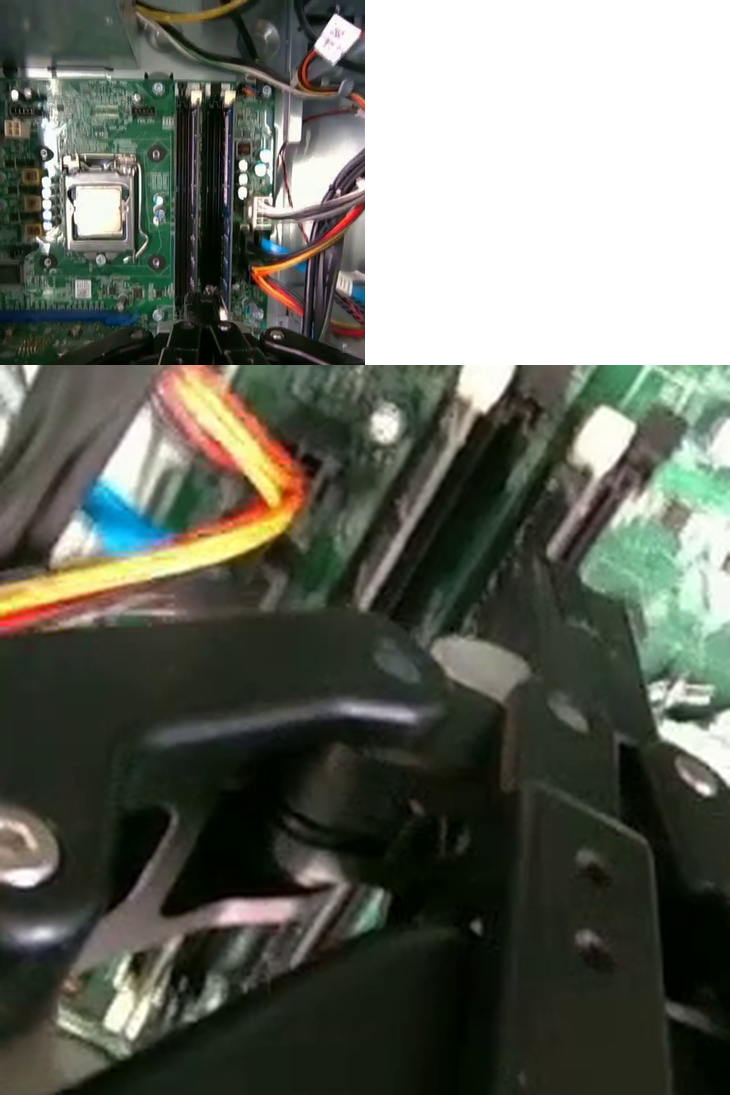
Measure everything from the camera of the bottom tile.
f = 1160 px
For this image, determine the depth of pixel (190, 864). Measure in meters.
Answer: roughly 0.110 meters
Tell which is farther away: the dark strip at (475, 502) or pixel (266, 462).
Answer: the dark strip at (475, 502)
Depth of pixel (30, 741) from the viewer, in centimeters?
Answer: roughly 8.6 centimeters
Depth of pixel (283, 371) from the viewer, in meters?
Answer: roughly 0.194 meters
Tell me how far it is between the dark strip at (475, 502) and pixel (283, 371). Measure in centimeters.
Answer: roughly 3.9 centimeters
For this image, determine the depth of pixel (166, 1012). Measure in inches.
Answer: roughly 9.4 inches
